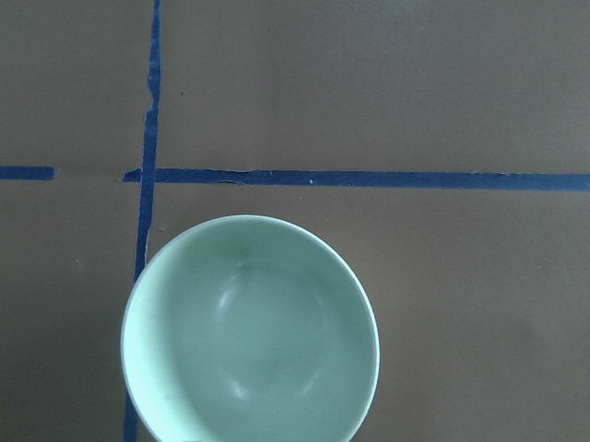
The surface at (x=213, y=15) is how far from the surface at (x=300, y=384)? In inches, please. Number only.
9.9
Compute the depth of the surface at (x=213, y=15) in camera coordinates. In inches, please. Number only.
11.6
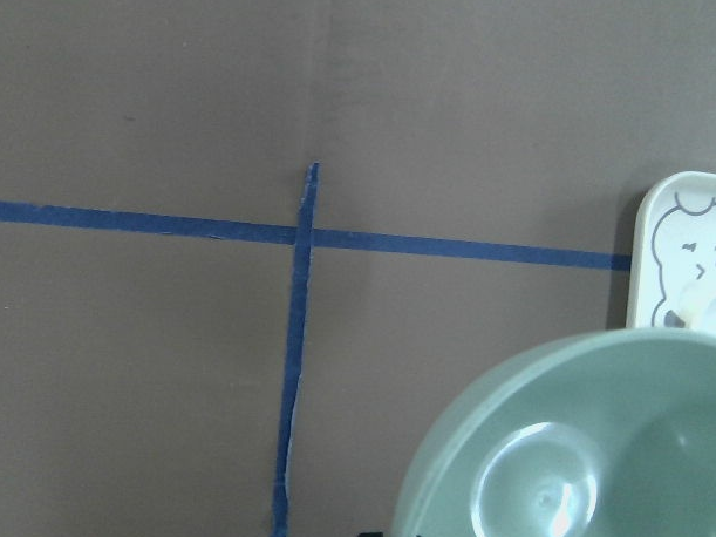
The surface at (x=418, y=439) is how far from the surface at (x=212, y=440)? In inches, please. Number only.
4.7
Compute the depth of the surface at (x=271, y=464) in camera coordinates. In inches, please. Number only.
11.9
